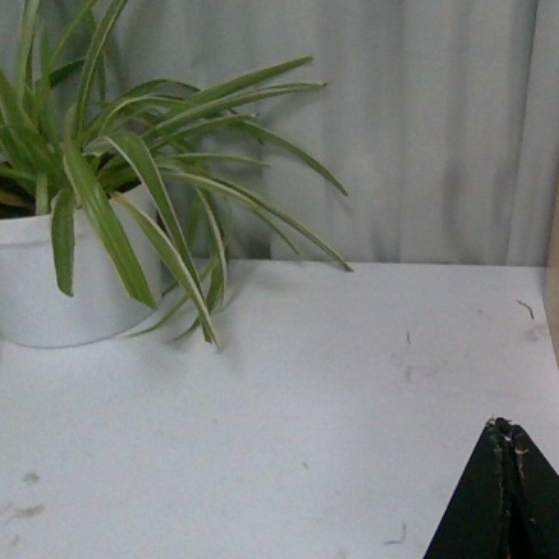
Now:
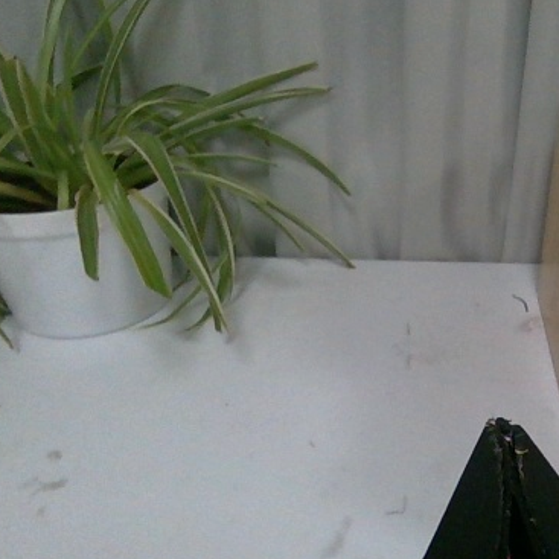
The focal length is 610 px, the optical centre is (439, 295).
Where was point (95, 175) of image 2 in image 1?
[74, 178]
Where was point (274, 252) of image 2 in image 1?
[269, 254]
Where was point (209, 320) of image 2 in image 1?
[198, 329]
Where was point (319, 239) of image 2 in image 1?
[314, 242]
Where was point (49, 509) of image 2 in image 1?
[23, 538]
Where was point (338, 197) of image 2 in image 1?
[335, 197]
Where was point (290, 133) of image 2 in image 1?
[284, 131]
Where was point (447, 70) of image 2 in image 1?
[449, 65]
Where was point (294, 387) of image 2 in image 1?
[288, 401]
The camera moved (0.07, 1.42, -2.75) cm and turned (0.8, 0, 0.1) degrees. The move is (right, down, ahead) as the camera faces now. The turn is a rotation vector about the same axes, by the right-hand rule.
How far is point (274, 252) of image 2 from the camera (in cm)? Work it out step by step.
Match in image 1: (269, 254)
Lens distortion: small
With the camera's turn undone = (269, 254) rotated by (-0.8, 0, -0.1) degrees = (269, 263)
Disparity in y = 263 - 252 = 11 px
Pixels from centre = 263 - 295 = -32 px
Depth = (focal length * move down - pixels from centre * move ahead) / disparity = (610 * 1.42 - (-32) * (-2.75)) / 11 = (866.2 - 88) / 11 = 778.2 / 11 = 70.7 cm
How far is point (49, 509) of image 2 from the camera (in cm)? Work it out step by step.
Match in image 1: (23, 538)
Lens distortion: too large to triangulate
Depth: about 39.1 cm
